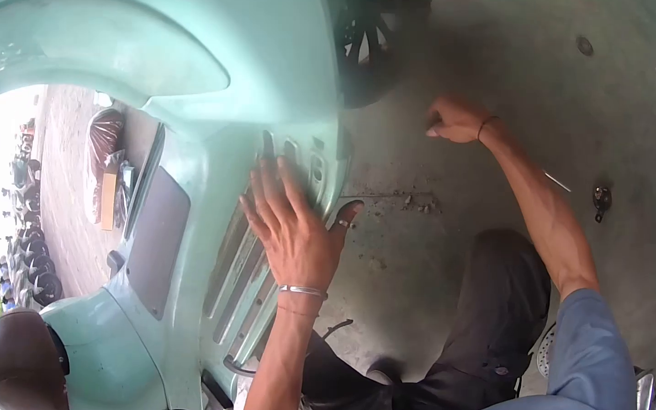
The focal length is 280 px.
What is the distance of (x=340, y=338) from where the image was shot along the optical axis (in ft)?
2.404

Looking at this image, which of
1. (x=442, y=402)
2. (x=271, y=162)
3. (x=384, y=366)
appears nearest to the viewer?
(x=271, y=162)

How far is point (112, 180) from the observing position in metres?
1.079

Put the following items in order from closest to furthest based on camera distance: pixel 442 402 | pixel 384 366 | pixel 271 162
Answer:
pixel 271 162 < pixel 442 402 < pixel 384 366

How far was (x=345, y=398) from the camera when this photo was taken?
0.470 metres

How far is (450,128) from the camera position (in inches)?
14.92

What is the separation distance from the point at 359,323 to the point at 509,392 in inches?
17.35

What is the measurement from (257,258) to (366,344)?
0.488m

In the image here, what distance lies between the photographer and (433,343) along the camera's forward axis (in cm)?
63.0

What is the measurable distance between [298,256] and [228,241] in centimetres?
13.5

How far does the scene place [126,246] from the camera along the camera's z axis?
521 millimetres

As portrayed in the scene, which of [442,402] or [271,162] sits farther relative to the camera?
[442,402]

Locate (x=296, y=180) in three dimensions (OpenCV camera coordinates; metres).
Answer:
(-0.035, -0.027, 0.314)

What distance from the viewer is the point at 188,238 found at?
35.7cm

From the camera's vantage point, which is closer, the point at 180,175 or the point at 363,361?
the point at 180,175

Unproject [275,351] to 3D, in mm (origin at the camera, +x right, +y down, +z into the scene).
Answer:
(-66, 176, 305)

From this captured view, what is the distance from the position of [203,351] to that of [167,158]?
1.116ft

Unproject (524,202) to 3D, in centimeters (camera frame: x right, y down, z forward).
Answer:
(26.7, -1.0, 31.7)

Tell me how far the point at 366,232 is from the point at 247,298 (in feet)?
1.238

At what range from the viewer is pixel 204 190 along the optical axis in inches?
13.40

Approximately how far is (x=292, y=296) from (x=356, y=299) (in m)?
0.425

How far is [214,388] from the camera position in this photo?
1.334ft

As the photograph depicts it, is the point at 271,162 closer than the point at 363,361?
Yes
